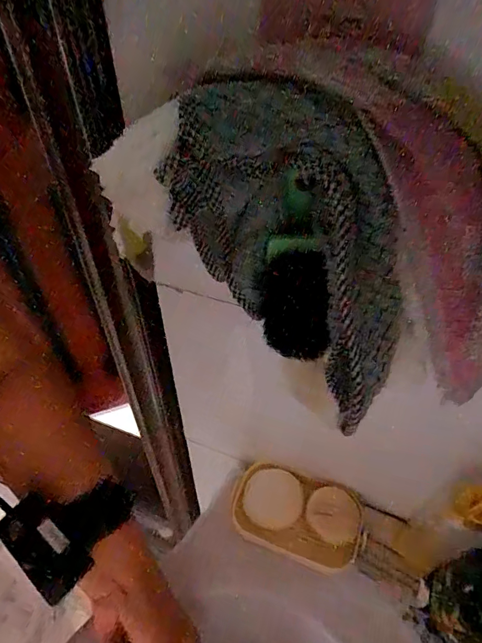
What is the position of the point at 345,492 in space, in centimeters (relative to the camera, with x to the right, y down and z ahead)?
(11.0, 17.9, 42.3)

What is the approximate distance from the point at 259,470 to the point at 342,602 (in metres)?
0.143

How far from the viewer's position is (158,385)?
448 mm

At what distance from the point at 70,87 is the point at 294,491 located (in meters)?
0.408

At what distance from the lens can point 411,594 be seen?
0.384 metres

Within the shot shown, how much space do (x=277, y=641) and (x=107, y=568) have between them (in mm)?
190

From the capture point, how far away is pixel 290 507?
1.402 ft

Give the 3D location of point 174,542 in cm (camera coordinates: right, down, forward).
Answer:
(-6.9, 23.0, 42.0)

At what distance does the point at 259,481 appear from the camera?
1.456ft

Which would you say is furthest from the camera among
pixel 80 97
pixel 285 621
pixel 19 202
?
pixel 285 621

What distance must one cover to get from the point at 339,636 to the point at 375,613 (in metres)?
0.040

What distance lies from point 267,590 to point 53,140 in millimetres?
433

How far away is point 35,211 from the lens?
32.0cm

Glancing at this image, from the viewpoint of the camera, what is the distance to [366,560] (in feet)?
1.310

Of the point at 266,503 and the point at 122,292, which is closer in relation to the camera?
the point at 122,292

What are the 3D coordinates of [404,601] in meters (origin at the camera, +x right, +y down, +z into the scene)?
(0.154, 0.263, 0.379)

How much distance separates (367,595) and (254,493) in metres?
0.139

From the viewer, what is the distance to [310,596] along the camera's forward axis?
0.390 m

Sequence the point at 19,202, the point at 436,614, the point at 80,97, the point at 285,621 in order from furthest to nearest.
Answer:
the point at 285,621 > the point at 436,614 > the point at 19,202 > the point at 80,97

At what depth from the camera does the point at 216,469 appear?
0.502 meters

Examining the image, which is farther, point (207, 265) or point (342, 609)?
point (342, 609)

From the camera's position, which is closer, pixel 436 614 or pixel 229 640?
pixel 436 614

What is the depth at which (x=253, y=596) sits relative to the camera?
1.301ft
